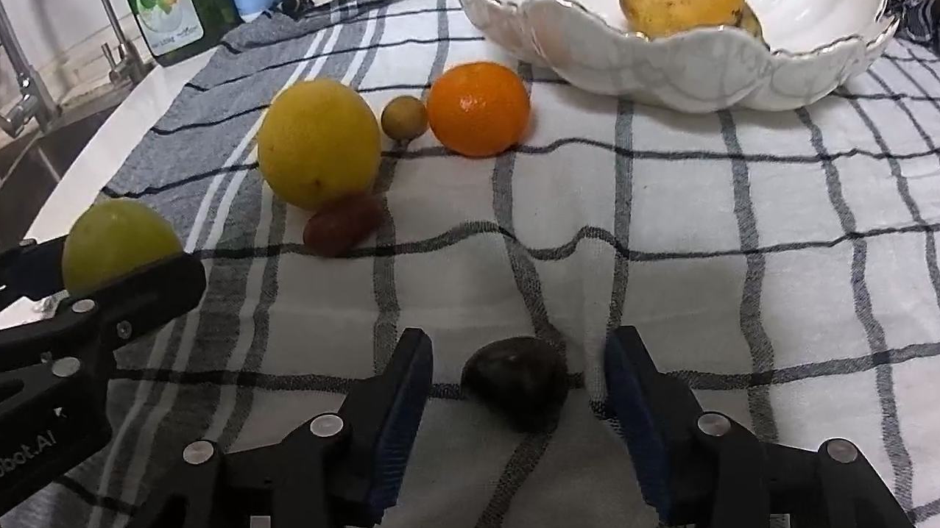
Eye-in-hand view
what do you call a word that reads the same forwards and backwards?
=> it's called a palindrome.
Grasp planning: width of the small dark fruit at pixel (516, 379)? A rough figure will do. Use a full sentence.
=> To fit around the small dark fruit at pixel (516, 379), the fingers should spread 3 cm.
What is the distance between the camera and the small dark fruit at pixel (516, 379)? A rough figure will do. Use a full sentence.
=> In this image, the depth of the small dark fruit at pixel (516, 379) is roughly 12 cm.
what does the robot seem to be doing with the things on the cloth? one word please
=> grasping
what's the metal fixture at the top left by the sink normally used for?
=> it's a tap, normally used for running water into the sink.
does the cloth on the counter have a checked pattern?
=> yes, it has dark lines crossing over a pale background.
